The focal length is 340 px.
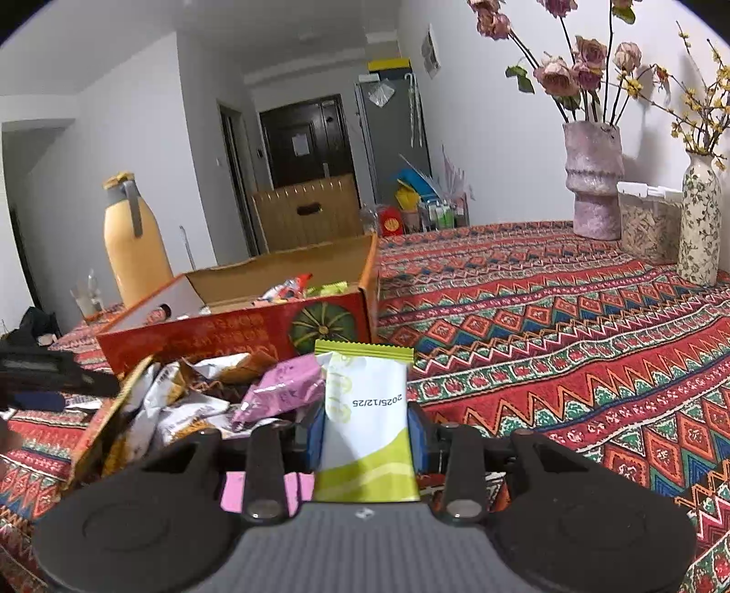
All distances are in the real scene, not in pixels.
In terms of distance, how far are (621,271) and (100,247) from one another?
12.491 feet

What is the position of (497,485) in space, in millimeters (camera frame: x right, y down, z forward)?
(68, 82, 155)

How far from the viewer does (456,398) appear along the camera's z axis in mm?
234

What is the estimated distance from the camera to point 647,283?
338 mm

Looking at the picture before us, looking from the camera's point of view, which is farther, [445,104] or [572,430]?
[445,104]

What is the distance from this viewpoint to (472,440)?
8.8cm

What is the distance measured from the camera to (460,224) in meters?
2.00

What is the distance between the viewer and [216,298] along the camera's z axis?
20.45 inches

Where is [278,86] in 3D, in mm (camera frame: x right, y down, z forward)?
(-1248, -3414, 3777)

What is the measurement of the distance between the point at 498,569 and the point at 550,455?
0.04m

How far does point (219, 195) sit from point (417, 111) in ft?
6.58

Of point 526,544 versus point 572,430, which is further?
point 572,430

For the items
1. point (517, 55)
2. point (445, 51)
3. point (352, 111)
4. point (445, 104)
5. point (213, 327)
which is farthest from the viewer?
point (352, 111)

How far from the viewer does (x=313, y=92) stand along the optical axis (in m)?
3.86

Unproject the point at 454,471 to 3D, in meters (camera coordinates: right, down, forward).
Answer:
(0.020, 0.033, 0.071)

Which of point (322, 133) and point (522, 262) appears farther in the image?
point (322, 133)

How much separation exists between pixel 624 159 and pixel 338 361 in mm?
747

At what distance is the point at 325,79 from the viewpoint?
376.8 cm

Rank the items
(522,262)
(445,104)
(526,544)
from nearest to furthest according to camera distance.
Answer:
(526,544) < (522,262) < (445,104)

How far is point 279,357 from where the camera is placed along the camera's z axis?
293 mm

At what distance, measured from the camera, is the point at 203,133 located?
2.49 meters

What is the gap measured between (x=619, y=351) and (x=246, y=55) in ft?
15.21

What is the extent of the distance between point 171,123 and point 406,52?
2266mm
